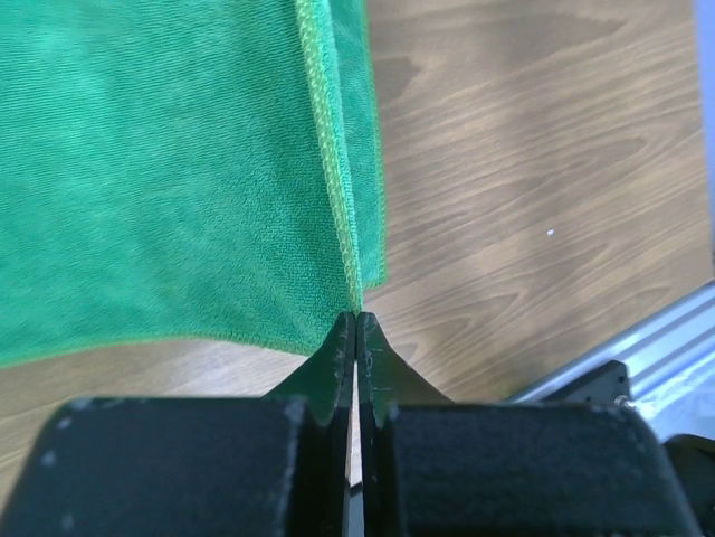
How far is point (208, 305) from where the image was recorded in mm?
221

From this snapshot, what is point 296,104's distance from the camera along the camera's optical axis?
0.203 meters

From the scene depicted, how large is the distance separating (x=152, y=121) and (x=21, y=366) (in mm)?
136

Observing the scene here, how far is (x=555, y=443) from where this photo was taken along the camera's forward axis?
3.1 cm

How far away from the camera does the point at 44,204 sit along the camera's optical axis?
20.1 centimetres

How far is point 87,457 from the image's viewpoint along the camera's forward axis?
0.031 m

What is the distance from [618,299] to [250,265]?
0.315 metres

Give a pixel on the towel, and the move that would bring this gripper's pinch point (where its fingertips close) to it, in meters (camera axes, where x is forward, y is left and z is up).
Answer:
(169,168), offset (0.065, 0.091, 0.066)

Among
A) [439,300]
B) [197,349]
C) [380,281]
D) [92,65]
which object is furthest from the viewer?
[439,300]

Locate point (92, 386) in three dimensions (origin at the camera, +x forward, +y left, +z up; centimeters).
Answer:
(22.4, 13.8, -6.3)

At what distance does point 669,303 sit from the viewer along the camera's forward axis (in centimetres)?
39.2

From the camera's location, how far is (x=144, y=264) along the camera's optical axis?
218mm

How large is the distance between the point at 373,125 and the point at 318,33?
81 mm

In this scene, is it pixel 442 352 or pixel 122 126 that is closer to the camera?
pixel 122 126

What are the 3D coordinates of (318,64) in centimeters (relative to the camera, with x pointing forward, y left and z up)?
(17.4, 1.5, 8.1)

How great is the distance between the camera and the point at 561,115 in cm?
31.8

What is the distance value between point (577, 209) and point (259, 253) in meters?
0.254

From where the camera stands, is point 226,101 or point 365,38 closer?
point 226,101
